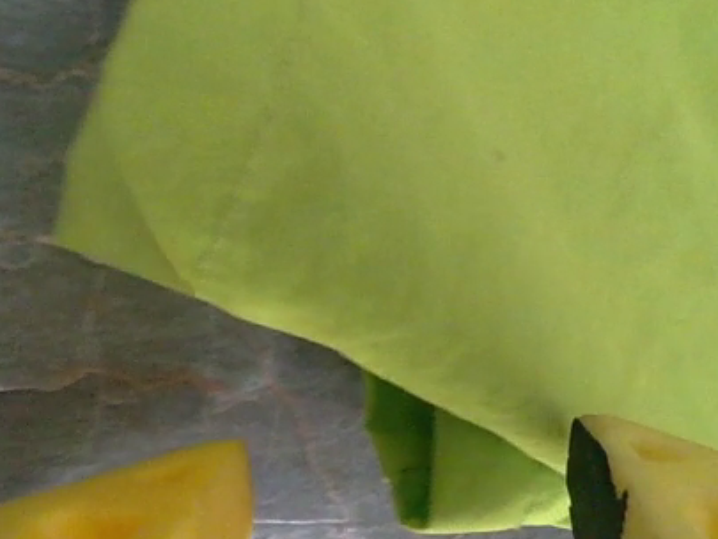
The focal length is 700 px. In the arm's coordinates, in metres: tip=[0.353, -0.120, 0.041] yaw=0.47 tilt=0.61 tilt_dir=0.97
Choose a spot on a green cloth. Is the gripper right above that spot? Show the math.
Green cloth: pixel (546, 93)
Going straight down, the gripper lands at: (318, 377)
Error right in the image ≈ 0.047 m
Error up in the image ≈ 0.047 m
Image right, in the arm's axes = (cos(yaw), sin(yaw)) = (cos(0.47), sin(0.47)) = (0.892, 0.453)
Image up, in the arm's axes = (-sin(yaw), cos(yaw)) = (-0.453, 0.892)
Move = error right · image right + error up · image up = 0.047 · (0.892, 0.453) + 0.047 · (-0.453, 0.892) = (0.021, 0.063) m
Target = tip + move = (0.353, -0.120) + (0.021, 0.063) = (0.374, -0.057) m
Length of the move = √(0.021² + 0.063²) = 0.066 m
Lined up (within 0.02 m)? 0.066 ≥ 0.02, so no
